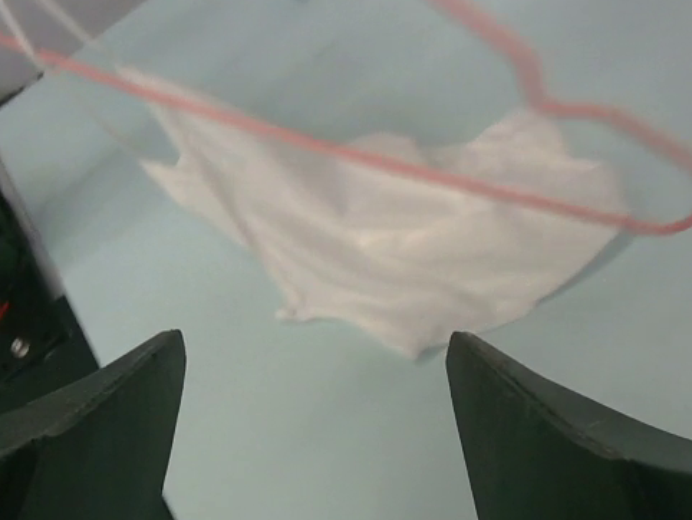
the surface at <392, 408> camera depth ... 35.6 centimeters
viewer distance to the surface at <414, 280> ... 39.3 centimeters
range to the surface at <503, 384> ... 10.8 centimeters
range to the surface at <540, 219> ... 39.1 centimeters
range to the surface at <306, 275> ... 41.7 centimeters
